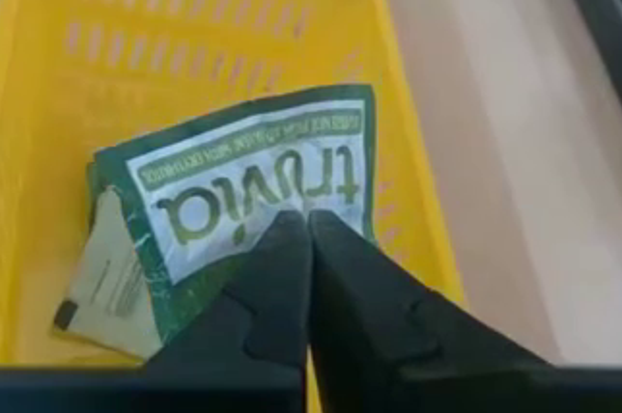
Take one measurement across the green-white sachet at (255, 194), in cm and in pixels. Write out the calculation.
Actual size ≈ 4.6 cm
Edges: (135, 245), (374, 146)
Size in the image = √((374 - 135)² + (245 - 146)²) = 259 px
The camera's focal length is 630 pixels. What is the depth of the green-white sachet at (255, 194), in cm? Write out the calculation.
Distance = focal length × actual size / size in the image = 630 × 4.6 / 259 = 11.2 cm
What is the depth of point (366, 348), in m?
0.069
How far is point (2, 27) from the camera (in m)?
0.144
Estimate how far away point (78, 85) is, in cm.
20.6
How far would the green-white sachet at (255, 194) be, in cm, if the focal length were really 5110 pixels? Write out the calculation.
Distance = focal length × actual size / size in the image = 5110 × 4.6 / 259 = 90.8 cm
